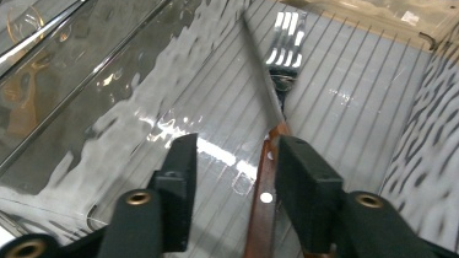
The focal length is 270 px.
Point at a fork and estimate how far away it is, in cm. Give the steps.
Location: (284, 52)
Endpoints: (265, 59), (300, 63)
Span in pixels = sqrt((300 - 265)^2 + (63 - 59)^2) = 35 px
True span ≈ 2.8 cm
Distance from the camera = focal length * true span / span in pixels = 270 * 2.8 / 35 = 21.6 cm
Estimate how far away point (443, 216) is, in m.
0.10
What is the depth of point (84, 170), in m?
0.15
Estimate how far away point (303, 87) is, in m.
0.20
